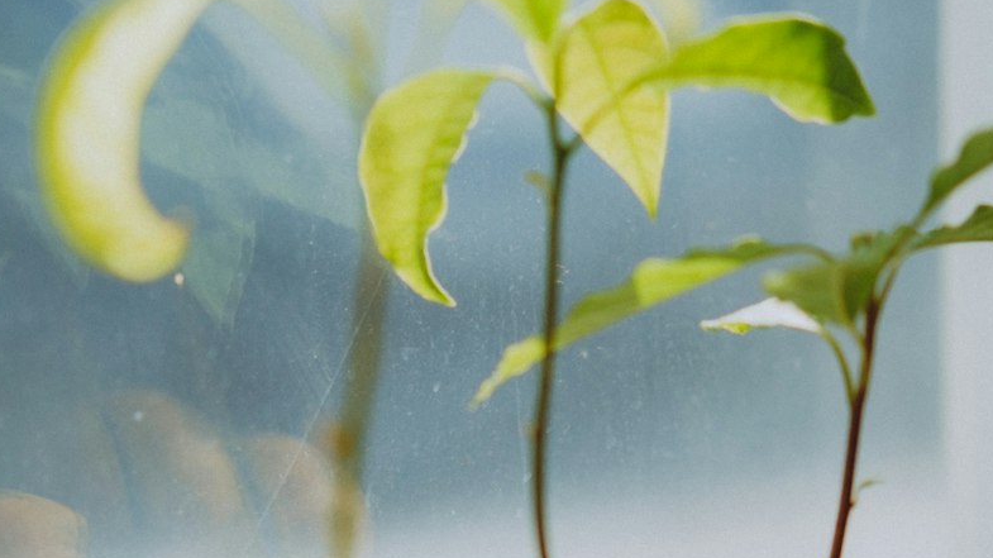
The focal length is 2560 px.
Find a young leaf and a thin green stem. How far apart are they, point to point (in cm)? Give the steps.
Young leaf: pixel (636, 300), depth ≈ 37.4 cm
Thin green stem: pixel (539, 487), depth ≈ 37.4 cm
Difference across the image ≈ 3.1 cm
Depth difference = 37.4 - 37.4 = 0.0 cm
Straight-line distance = √(difference across the image² + depth difference²) = √(3.1² + 0.0²) = 3.1 cm
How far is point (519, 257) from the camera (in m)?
0.515
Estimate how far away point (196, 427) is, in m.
0.463
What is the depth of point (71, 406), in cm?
44.3
